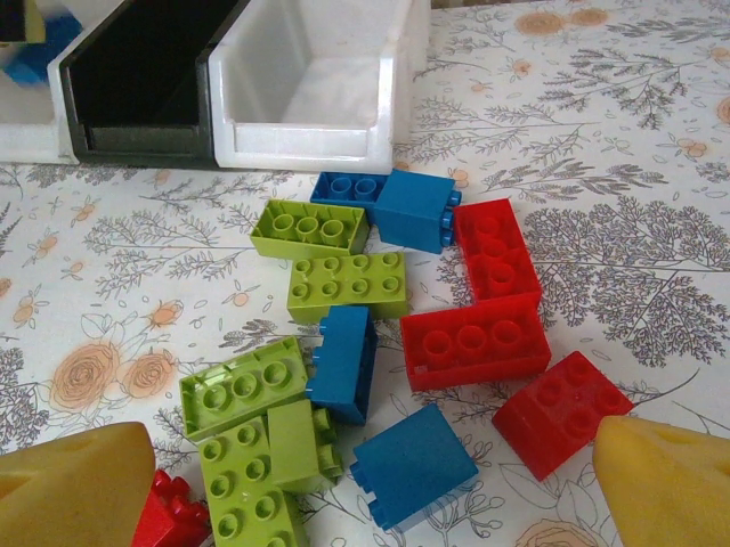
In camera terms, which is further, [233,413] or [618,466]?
[233,413]

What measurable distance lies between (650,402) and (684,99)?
22.7 centimetres

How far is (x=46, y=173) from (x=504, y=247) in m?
0.382

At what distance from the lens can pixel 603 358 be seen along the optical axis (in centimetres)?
21.3

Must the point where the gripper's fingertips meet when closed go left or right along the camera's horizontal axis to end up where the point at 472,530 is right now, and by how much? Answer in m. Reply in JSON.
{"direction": "right", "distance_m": 0.042}

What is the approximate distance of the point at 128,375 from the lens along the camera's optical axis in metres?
0.250

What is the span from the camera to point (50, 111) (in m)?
0.418

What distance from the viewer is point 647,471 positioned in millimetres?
77

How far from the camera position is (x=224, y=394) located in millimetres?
220

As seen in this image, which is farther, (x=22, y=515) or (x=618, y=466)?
(x=618, y=466)

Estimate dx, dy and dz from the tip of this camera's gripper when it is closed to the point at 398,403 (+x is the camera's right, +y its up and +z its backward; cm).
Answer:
(1.4, -2.8, -12.3)

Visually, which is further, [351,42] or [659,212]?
[351,42]

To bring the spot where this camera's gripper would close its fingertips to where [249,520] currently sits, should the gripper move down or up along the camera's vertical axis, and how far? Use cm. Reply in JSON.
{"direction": "down", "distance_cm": 6.4}

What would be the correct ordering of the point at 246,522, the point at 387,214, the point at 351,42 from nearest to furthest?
1. the point at 246,522
2. the point at 387,214
3. the point at 351,42

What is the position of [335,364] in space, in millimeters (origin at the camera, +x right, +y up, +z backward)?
(-15, -41, -200)

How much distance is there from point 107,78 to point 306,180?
0.580 ft

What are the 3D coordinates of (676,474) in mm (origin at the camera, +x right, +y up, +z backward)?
(49, -32, -70)

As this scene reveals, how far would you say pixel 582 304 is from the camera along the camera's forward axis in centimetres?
23.0

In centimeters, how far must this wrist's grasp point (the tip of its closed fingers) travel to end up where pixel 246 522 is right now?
11.8

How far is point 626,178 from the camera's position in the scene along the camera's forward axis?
0.894ft

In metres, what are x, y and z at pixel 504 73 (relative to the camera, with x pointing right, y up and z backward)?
(0.109, 0.159, -0.353)

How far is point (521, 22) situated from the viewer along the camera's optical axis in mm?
391

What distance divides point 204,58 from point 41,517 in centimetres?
28.4

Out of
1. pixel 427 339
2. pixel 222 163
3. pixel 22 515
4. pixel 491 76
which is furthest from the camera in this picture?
pixel 491 76

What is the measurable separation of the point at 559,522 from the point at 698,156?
23.5 cm

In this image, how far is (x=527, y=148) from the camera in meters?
0.301

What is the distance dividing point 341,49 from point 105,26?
0.185 metres
